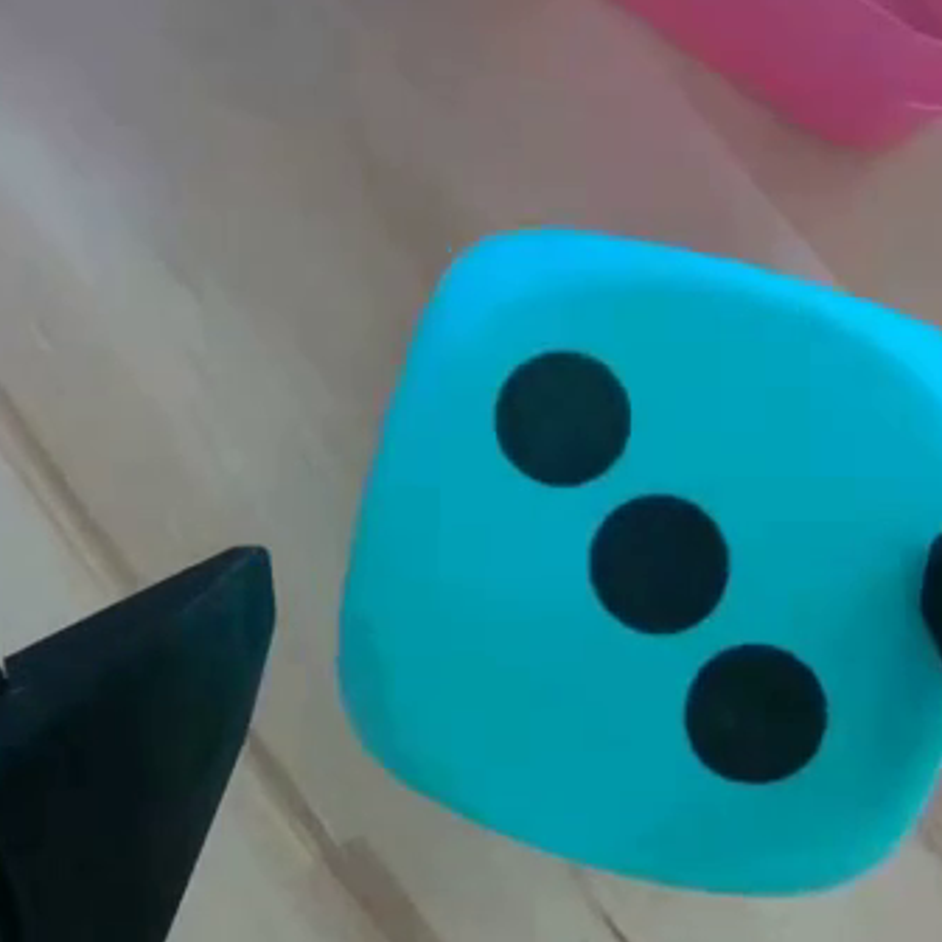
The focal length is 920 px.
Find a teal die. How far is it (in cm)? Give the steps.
Pixel: (693, 441)
Endpoints: (601, 868), (739, 264)
Apparent span = sqrt((739 - 601)^2 + (868 - 264)^2) = 620 px
Actual span ≈ 7.9 cm
Depth = focal length * actual span / apparent span = 920 * 7.9 / 620 = 11.7 cm
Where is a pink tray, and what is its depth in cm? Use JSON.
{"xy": [873, 32], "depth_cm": 12.7}
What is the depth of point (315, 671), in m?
0.203
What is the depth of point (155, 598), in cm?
8.8
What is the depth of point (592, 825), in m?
0.115
